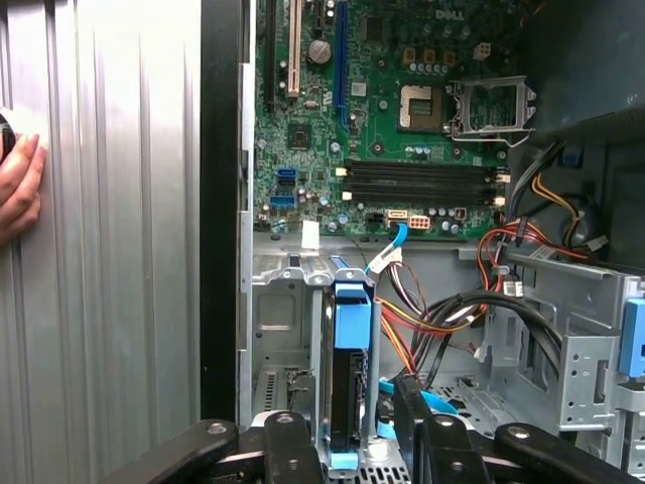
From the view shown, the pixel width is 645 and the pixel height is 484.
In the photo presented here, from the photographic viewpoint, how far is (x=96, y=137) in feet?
1.184

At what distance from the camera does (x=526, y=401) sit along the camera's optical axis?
339 mm

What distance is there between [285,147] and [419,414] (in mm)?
285

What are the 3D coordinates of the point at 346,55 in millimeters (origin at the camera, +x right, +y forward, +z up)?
(21, 353, 170)

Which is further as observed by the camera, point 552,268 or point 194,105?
point 194,105

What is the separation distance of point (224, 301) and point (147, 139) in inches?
8.95

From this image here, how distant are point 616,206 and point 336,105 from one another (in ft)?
0.931

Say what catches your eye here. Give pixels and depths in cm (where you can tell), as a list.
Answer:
- blue cable (434, 398)
- disk (349, 388): 24.3 cm

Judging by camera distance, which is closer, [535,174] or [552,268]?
[552,268]

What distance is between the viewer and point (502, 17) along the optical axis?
0.357m

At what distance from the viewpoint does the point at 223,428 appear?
0.336ft

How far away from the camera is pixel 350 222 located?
1.210 ft

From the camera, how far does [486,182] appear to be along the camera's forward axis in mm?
370

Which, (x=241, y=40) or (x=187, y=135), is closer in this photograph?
(x=241, y=40)

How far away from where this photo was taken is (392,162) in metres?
0.361

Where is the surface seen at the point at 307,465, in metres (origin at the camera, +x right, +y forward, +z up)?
(-0.003, 0.088, -0.048)

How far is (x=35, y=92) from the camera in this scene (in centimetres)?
35.3

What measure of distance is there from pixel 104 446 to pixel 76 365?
8.6 centimetres
